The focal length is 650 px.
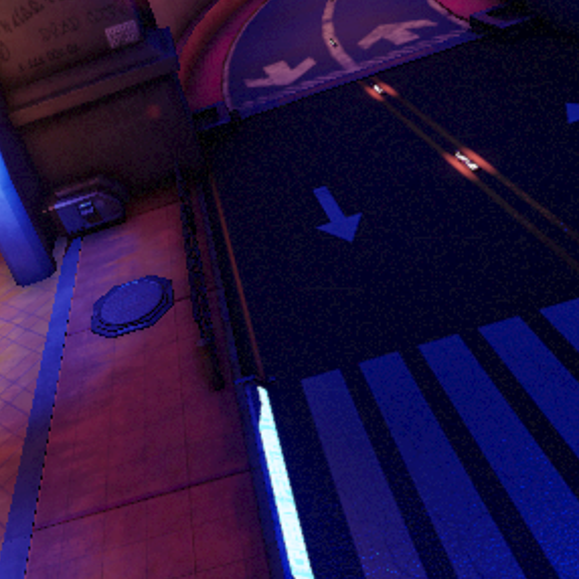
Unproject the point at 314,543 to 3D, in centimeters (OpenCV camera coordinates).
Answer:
(21, 335, 995)

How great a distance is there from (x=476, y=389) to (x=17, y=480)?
26.0 feet

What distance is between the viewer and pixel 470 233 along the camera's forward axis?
14.7 m

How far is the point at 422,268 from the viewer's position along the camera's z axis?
14.1 m

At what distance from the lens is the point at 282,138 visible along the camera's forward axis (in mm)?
21119

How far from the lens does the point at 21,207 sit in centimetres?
1603

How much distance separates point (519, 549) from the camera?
9.41m

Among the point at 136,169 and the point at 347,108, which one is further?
the point at 347,108

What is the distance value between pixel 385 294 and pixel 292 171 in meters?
6.61

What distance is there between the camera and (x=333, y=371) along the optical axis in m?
12.4

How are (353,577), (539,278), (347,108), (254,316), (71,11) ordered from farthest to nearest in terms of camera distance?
1. (347,108)
2. (71,11)
3. (254,316)
4. (539,278)
5. (353,577)

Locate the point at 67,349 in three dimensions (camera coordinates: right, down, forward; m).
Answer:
(-5.02, 1.31, 14.40)

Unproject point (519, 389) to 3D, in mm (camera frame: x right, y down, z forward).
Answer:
(3351, 1368, 11286)

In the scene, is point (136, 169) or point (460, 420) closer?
point (460, 420)

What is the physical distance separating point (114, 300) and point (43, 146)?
21.3 ft

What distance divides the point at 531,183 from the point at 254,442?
886 cm

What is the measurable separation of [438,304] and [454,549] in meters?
4.77

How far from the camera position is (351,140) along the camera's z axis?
19.7m

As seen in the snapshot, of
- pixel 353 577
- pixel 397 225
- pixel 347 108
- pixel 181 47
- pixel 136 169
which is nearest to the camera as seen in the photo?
pixel 353 577

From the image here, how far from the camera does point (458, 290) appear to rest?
1337cm

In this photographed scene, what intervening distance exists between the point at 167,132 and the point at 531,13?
13.6 meters

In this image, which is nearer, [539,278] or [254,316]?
[539,278]

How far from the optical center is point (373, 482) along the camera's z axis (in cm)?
1051
